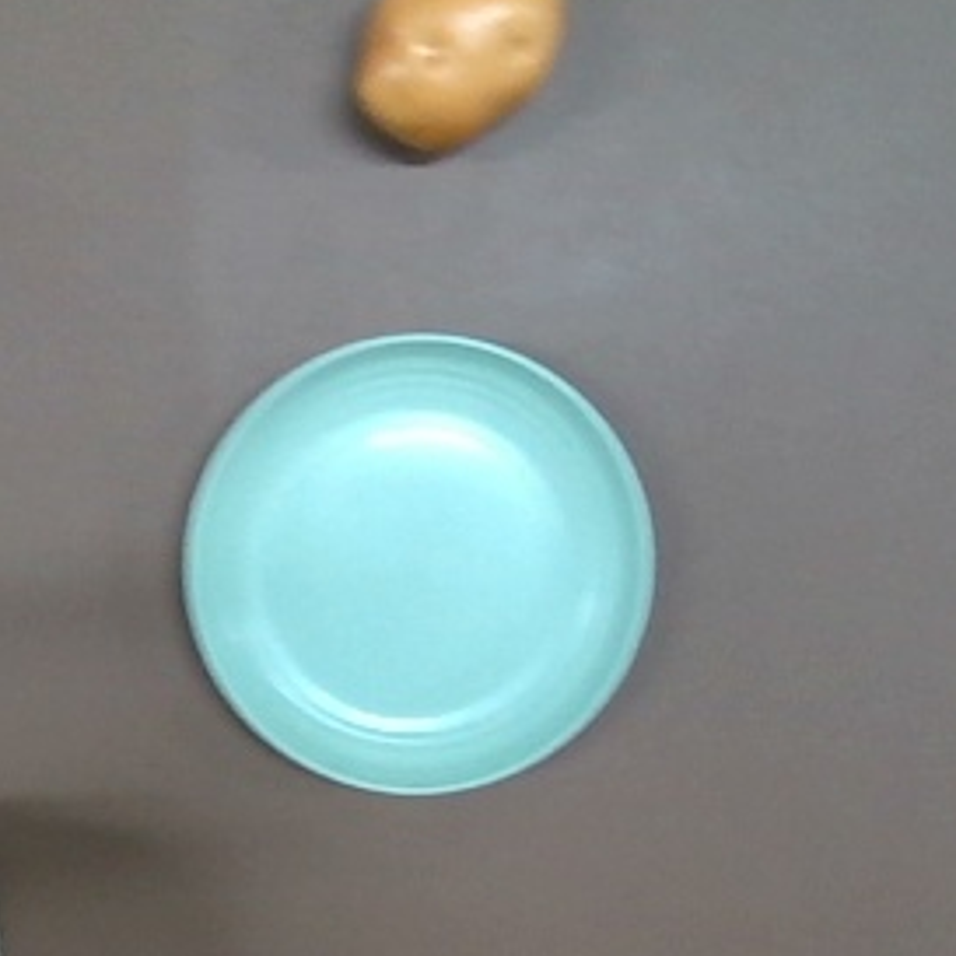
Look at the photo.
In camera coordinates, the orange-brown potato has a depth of 51.7 cm.
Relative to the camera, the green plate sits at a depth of 59.8 cm.
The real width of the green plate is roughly 20.4 cm.
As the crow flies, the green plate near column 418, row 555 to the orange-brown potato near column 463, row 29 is 21.2 cm.
